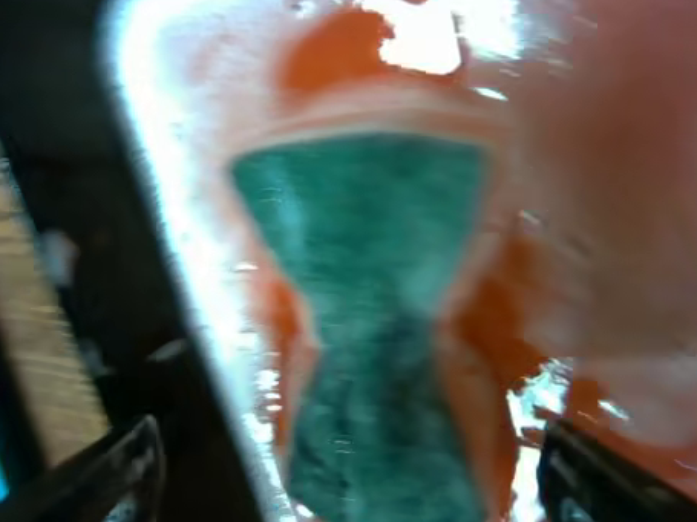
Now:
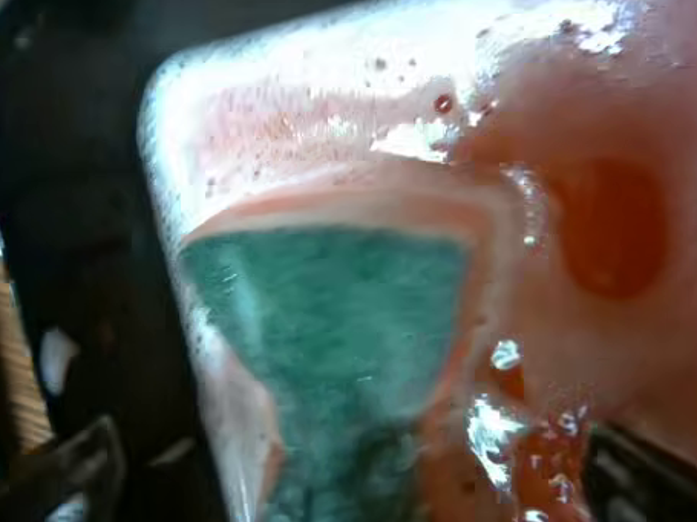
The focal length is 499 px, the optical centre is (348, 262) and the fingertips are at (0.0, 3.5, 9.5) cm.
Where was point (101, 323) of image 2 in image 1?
[98, 231]
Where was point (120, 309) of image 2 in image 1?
[111, 220]
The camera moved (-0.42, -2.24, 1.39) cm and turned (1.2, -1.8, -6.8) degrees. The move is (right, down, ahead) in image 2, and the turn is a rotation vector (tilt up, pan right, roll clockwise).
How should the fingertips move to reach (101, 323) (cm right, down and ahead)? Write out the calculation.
Match in image 1: (98, 231)
Lens distortion: small
With the camera's turn undone = (98, 231) rotated by (-1.2, 1.8, 6.8) degrees = (122, 214)
Shift in y = 214 - 323 = -109 px
Pixels from centre = 214 - 262 = -48 px
Depth = (focal length × move down - pixels from centre × move ahead) / shift = (499 × (-2.24) - (-48) × 1.39) / (-109) = (-1117.76 - (-66.72)) / (-109) = -1051.04 / (-109) = 9.6 cm
Right of the camera = (x - centre x) × depth / focal length = (101 - 348) × 9.6 / 499 = -4.8 cm
Down from the camera = (y - centre y) × depth / focal length = (323 - 262) × 9.6 / 499 = 1.2 cm
From the fingertips = (right, down, depth) - fingertips = (-4.8, 1.2, 9.6) - (0.0, 3.5, 9.5) = (-4.8, -2.3, 0.1) cm
Between the fingers? no
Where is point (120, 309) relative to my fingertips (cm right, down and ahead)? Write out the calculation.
Match in image 1: (111, 220)
Lens distortion: small
With the camera's turn undone = (111, 220) rotated by (-1.2, 1.8, 6.8) degrees = (136, 205)
Shift in y = 205 - 309 = -104 px
Pixels from centre = 205 - 262 = -57 px
Depth = (focal length × move down - pixels from centre × move ahead) / shift = (499 × (-2.24) - (-57) × 1.39) / (-104) = (-1117.76 - (-79.23)) / (-104) = -1038.53 / (-104) = 10.0 cm
Right of the camera = (x - centre x) × depth / focal length = (120 - 348) × 10.0 / 499 = -4.6 cm
Down from the camera = (y - centre y) × depth / focal length = (309 - 262) × 10.0 / 499 = 0.9 cm
From the fingertips = (right, down, depth) - fingertips = (-4.6, 0.9, 10.0) - (0.0, 3.5, 9.5) = (-4.6, -2.6, 0.5) cm
Between the fingers? no
